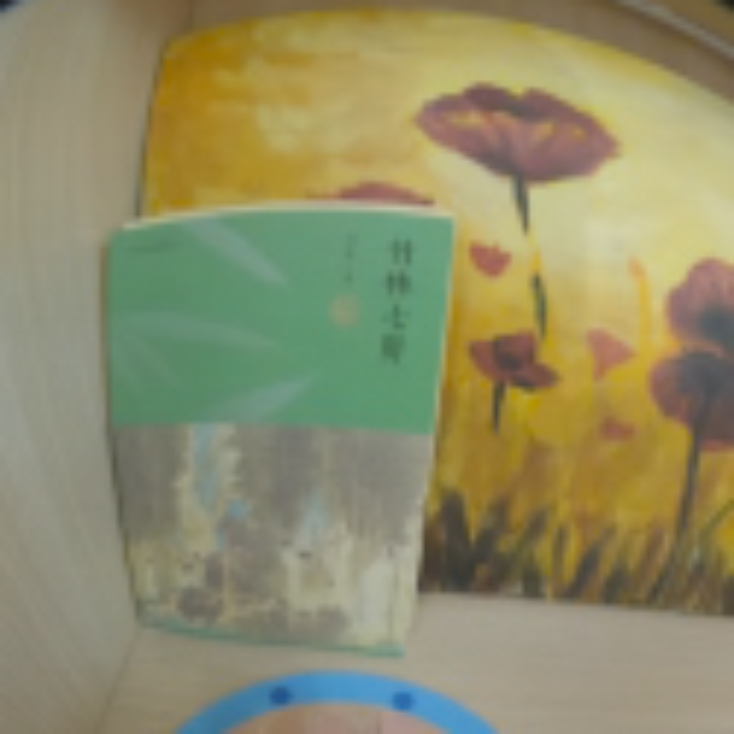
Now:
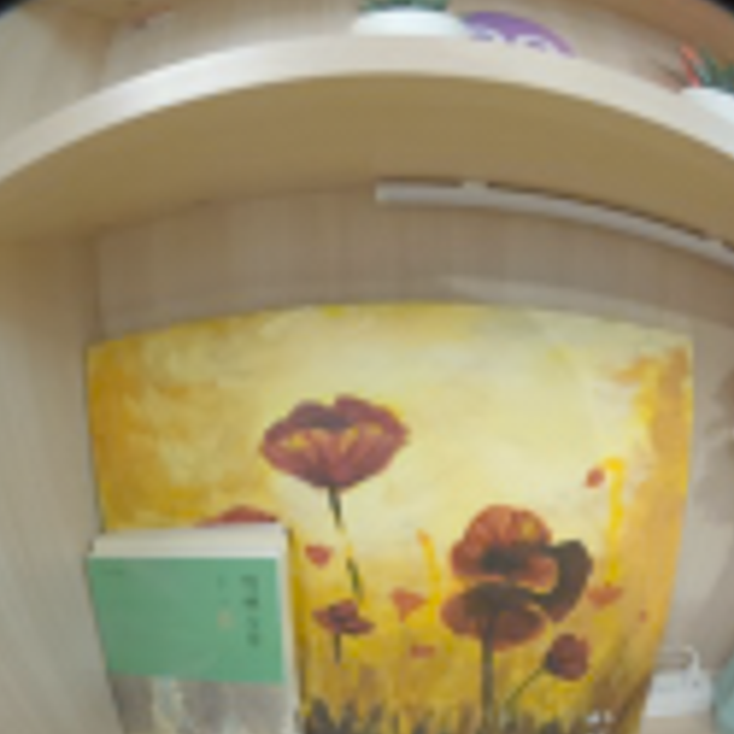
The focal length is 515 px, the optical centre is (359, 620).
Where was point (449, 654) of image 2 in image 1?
[650, 443]
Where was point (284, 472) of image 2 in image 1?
[450, 149]
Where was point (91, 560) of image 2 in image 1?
[117, 239]
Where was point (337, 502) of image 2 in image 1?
[524, 197]
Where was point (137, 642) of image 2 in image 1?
[171, 364]
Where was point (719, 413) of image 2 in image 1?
out of view
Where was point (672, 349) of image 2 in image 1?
out of view
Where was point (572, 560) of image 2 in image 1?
out of view
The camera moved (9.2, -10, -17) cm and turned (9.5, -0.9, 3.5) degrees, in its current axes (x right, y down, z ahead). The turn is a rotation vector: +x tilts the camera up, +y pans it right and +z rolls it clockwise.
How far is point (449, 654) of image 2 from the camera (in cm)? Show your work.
In image 1: (650, 443)
Lens distortion: too large to triangulate
Depth ~ 43.3 cm
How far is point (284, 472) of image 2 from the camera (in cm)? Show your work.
In image 1: (450, 149)
Lens distortion: too large to triangulate
Depth ~ 37.8 cm
